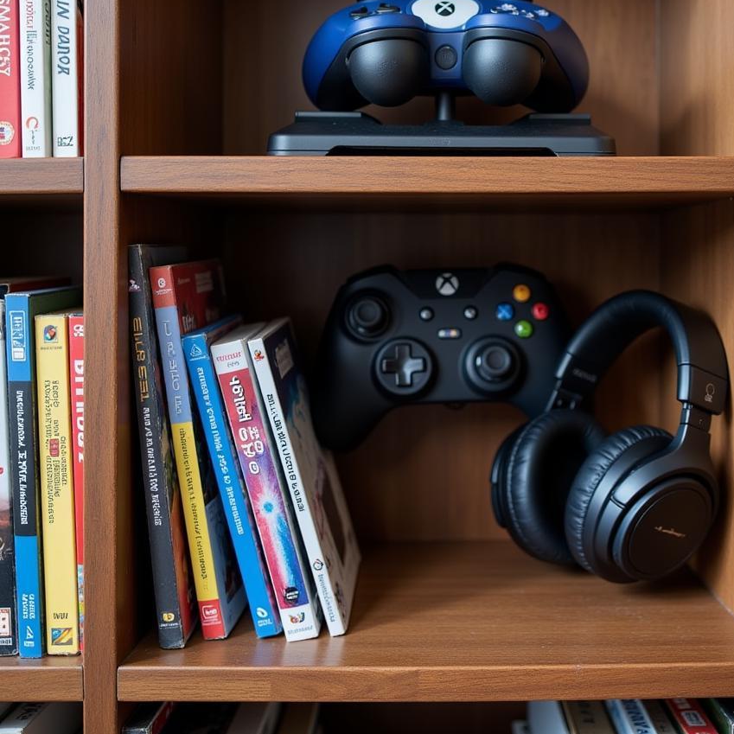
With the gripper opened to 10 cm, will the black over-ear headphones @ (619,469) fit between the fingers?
No
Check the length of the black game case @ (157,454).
215 mm
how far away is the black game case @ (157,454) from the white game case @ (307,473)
95 mm
